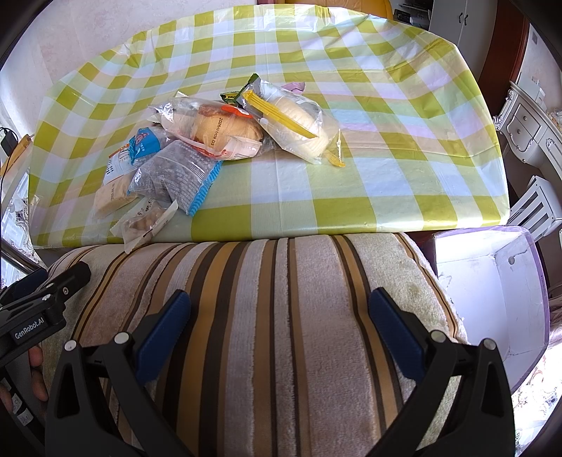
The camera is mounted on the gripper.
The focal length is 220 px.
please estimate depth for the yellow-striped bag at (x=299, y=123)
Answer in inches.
around 6.6 inches
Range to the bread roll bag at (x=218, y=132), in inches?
around 7.0 inches
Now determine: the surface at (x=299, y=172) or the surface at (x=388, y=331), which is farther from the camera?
the surface at (x=299, y=172)
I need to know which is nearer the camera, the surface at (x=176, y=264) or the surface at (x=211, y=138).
the surface at (x=176, y=264)
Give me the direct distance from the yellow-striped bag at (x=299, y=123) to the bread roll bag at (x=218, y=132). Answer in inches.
around 2.9 inches
